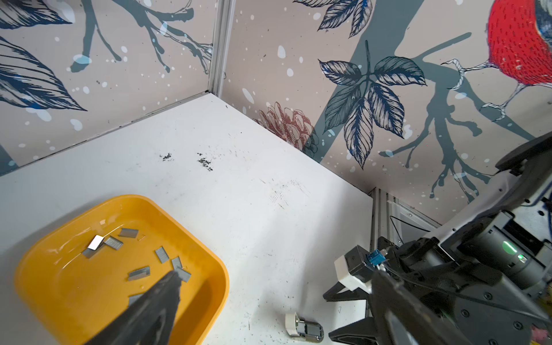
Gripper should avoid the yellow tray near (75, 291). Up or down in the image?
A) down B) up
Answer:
B) up
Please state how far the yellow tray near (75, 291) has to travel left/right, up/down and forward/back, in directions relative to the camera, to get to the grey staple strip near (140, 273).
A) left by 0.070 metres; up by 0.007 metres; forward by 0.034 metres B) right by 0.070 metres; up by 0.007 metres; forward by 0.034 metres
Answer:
B) right by 0.070 metres; up by 0.007 metres; forward by 0.034 metres
